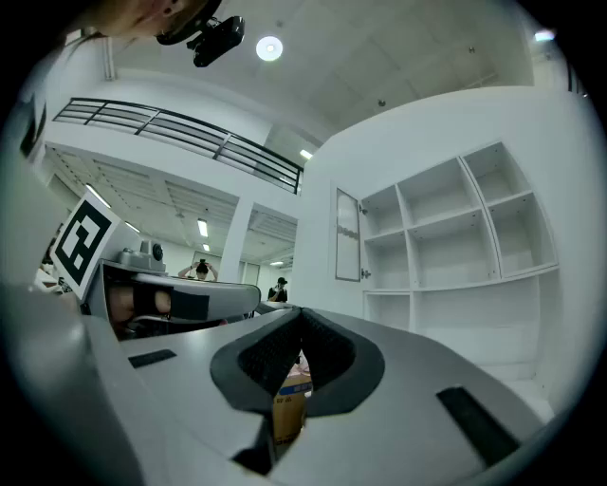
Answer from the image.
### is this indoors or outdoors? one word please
indoors

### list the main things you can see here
gripper, white shelves, railing, black and white marker, people, ceiling lights

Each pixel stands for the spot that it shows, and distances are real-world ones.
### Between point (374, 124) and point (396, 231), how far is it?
Straight line: 1.46 m.

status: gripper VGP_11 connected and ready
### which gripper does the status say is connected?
gripper VGP_11

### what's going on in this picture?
a fisheye view from a gripper shows a white room with open wall shelves, a balcony railing above and a couple of people in the background.

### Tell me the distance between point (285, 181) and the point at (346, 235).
I get 2.07 m.

